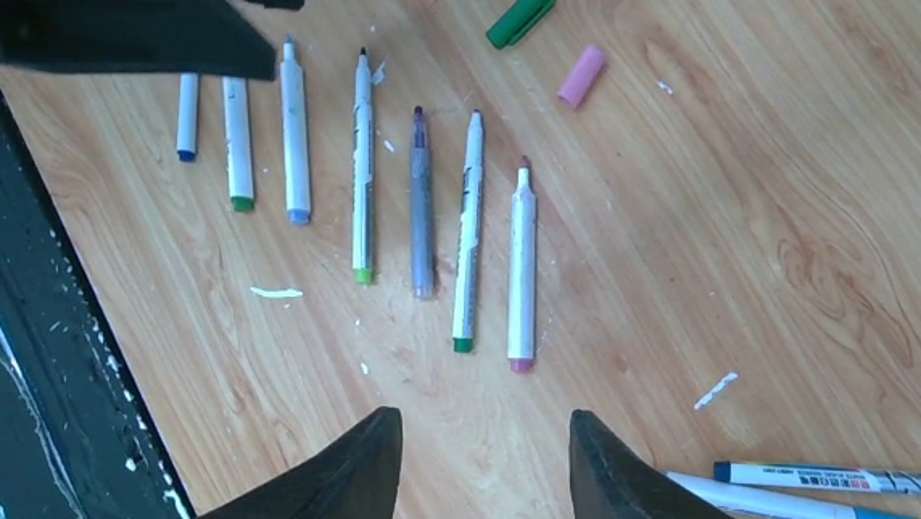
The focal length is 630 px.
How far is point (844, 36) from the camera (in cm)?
30.2
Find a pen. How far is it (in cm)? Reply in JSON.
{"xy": [462, 328], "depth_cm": 32.9}
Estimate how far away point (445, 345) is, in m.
0.341
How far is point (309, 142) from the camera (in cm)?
36.3
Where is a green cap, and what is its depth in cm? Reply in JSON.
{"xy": [535, 2], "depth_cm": 32.7}
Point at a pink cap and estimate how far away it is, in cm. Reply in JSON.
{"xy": [588, 66], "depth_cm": 32.3}
